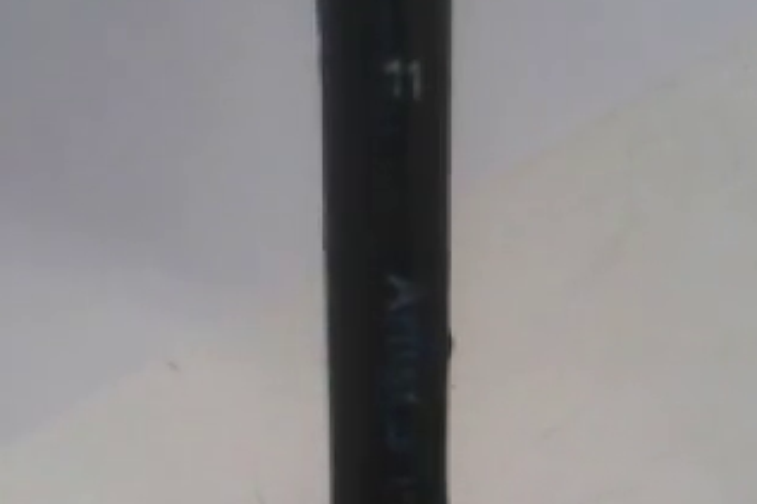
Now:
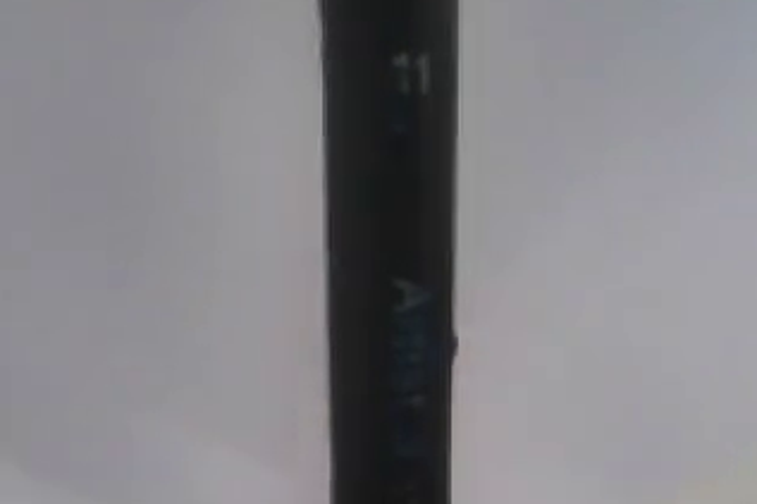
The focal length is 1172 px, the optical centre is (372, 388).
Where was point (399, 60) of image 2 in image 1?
moved
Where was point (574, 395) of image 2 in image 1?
hidden
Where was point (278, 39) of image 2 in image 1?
out of view
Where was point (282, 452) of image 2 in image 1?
[114, 136]
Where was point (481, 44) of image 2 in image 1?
out of view
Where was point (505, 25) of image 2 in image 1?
out of view
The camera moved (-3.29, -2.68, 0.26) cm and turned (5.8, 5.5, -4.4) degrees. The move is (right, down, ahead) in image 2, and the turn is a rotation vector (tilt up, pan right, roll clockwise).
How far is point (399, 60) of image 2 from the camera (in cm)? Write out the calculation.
Same point in image 1: it moved, so can't triangulate
Depth: about 8.4 cm
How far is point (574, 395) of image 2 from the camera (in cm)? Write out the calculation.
Same point in image 1: hidden, so can't triangulate
Depth: about 15.3 cm
